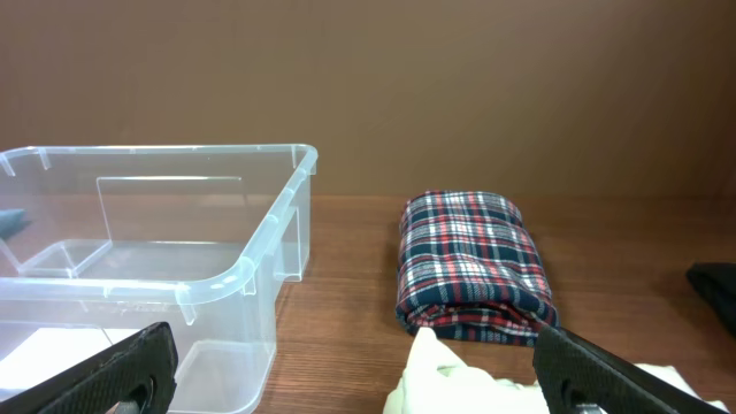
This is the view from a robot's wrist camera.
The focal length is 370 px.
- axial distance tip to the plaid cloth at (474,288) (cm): 19.3
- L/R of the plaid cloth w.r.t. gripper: right
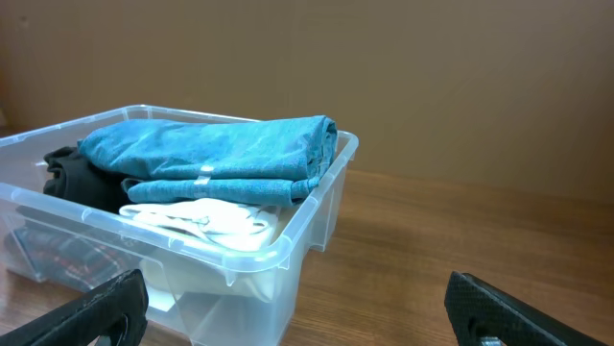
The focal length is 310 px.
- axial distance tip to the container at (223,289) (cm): 9.8
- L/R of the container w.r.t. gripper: left
